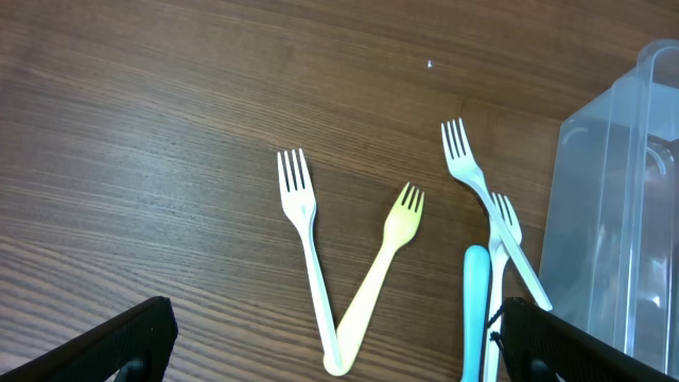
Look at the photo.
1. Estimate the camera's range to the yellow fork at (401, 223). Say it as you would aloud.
Twenty-eight centimetres.
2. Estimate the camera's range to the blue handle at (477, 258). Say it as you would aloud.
Twenty-eight centimetres.
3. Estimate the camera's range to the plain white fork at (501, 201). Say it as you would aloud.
Thirty centimetres.
